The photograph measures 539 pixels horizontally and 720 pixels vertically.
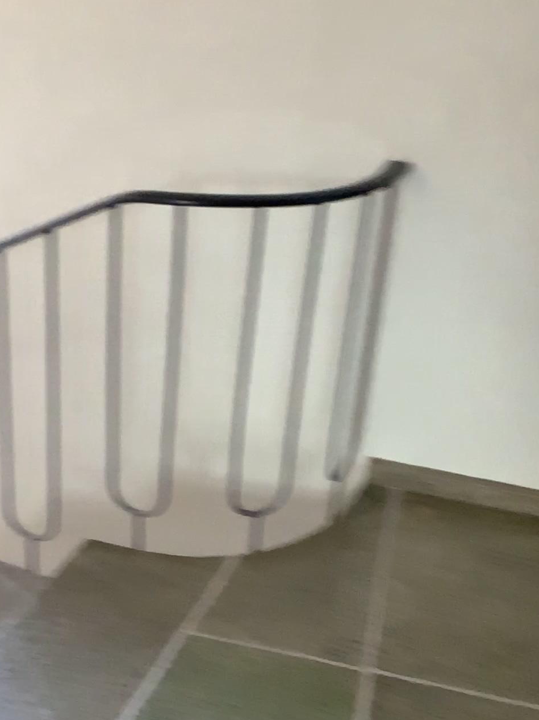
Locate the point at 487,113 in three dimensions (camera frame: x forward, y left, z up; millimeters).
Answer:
(2094, -506, 572)

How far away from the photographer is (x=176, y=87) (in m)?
2.23

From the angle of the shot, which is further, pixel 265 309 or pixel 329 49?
pixel 265 309

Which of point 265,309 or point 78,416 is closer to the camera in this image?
point 265,309

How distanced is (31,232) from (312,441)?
0.99 metres

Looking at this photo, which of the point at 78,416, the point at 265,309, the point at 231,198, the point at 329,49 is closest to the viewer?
the point at 231,198

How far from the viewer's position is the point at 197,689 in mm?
1900

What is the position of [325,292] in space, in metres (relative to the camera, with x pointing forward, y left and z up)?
(2.38, -0.15, 0.18)

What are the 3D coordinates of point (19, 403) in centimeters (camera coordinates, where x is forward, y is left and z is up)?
(274, 75, -13)

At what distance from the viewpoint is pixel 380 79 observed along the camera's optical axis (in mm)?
2114

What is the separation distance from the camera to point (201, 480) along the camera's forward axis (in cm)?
274

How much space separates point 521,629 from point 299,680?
54 cm

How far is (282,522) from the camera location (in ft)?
8.50

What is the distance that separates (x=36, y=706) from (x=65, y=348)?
1.06 metres

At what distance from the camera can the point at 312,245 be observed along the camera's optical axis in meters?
2.35

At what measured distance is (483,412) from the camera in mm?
2441

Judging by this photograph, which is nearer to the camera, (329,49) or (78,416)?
(329,49)

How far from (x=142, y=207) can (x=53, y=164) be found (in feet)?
1.20

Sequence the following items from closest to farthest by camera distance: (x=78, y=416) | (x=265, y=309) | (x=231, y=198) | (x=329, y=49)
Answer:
(x=231, y=198) < (x=329, y=49) < (x=265, y=309) < (x=78, y=416)

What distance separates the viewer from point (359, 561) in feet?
7.49

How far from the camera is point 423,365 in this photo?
95.4 inches

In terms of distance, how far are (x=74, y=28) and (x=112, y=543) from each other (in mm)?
1328

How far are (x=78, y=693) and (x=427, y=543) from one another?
0.96 meters
